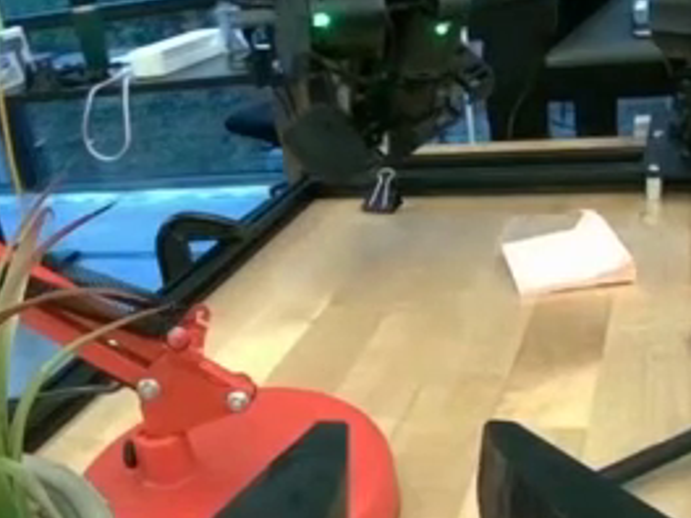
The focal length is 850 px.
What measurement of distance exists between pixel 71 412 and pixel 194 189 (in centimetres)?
313.4

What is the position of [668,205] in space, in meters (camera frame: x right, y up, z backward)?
(0.264, 0.043, -0.701)

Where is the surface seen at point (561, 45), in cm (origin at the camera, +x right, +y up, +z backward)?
(27.3, 26.9, -109.9)

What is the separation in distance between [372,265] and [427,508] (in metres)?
0.308

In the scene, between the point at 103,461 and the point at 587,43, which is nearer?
the point at 103,461

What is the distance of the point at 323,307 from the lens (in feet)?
1.971

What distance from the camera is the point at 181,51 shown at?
2421 millimetres

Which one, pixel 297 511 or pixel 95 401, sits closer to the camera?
pixel 297 511

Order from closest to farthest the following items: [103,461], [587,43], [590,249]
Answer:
[103,461], [590,249], [587,43]

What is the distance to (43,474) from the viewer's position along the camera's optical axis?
0.201 meters

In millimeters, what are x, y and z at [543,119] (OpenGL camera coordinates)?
(258, 182, -1129)

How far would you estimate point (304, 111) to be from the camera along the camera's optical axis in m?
0.610

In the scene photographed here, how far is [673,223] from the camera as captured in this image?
0.662m

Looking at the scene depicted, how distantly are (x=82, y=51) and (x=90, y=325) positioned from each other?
7.893 ft

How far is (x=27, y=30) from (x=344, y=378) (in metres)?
2.564

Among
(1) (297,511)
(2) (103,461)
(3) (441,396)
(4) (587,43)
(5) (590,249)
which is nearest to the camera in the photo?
(1) (297,511)

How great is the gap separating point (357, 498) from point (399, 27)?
34.7 cm

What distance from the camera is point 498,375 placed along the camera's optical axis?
0.482m

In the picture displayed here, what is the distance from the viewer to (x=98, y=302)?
0.335 m

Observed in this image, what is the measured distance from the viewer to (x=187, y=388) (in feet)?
1.174

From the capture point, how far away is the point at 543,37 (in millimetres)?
1084

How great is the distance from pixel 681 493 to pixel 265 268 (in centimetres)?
39.8
